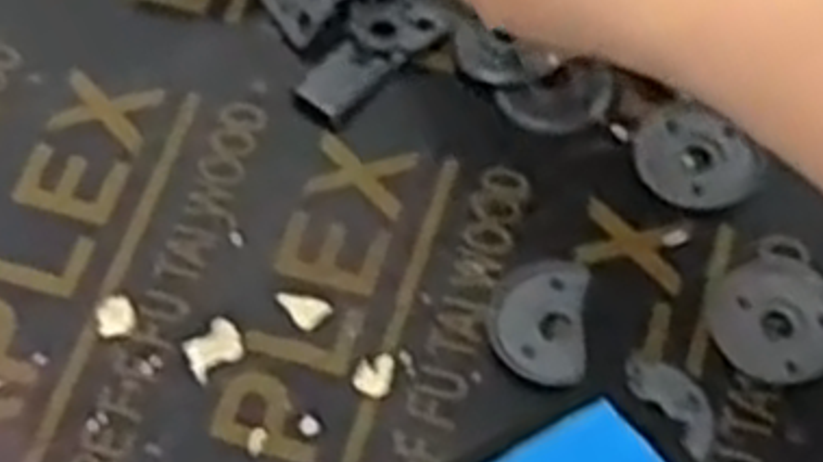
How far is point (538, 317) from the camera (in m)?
0.50
